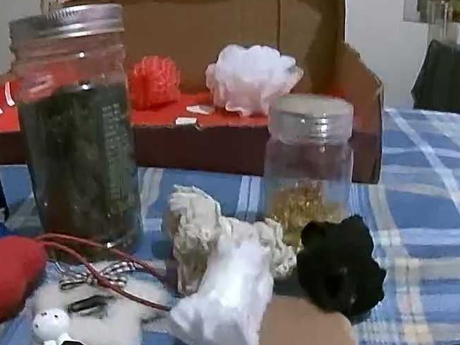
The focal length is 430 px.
Input: I'd like to know the distance between the jar at (72,100) and the cardboard box at (188,24). No need to be exact. Say it as you would aloud.
Output: three hundred seventy-one millimetres
Input: Determine whether the black pompom at (341,274) is narrower than 16 millimetres. (yes/no)
Output: no
